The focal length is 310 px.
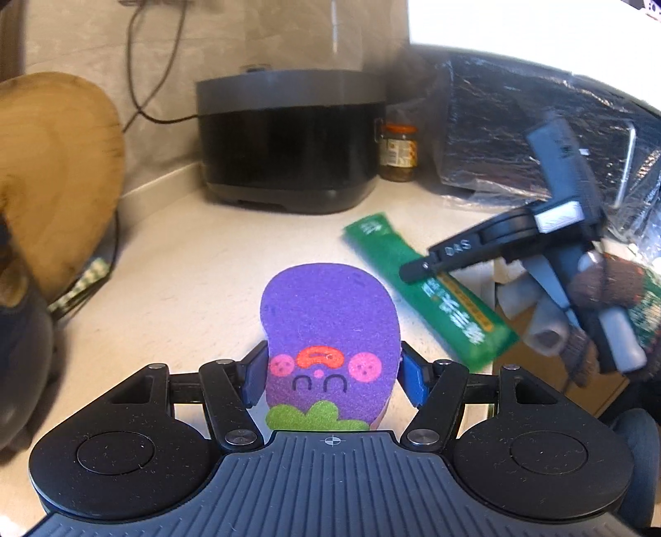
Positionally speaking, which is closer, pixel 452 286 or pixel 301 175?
pixel 452 286

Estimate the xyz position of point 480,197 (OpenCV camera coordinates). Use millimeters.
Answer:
(263, -133, 487)

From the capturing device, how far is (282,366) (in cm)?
13.0

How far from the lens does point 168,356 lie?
10.14 inches

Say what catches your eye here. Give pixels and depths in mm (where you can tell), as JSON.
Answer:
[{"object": "purple sponge", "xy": [328, 318], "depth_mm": 145}, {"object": "wooden board", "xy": [54, 172]}, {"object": "black rice cooker", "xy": [289, 136], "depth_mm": 405}, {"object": "plastic-wrapped dark appliance", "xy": [493, 127], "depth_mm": 416}, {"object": "wrapper", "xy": [429, 289], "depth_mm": 265}, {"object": "jar", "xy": [398, 152], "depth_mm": 572}]

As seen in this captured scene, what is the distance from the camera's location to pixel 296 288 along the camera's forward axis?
159 mm

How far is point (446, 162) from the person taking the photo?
49.7 cm

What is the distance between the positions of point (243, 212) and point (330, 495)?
499mm

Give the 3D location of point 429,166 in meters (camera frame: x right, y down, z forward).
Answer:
(0.204, -0.221, 0.591)

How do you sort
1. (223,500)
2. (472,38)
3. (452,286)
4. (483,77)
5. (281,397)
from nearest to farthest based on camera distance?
(223,500) → (281,397) → (452,286) → (472,38) → (483,77)

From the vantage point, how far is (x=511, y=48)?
309 millimetres

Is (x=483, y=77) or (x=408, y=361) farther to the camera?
(x=483, y=77)

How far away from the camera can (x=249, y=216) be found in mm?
487

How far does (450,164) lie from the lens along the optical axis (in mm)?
494

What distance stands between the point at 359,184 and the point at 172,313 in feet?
1.10

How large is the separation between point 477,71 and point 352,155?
0.26 m

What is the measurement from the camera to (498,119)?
1.327 ft

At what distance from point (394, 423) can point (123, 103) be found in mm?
626
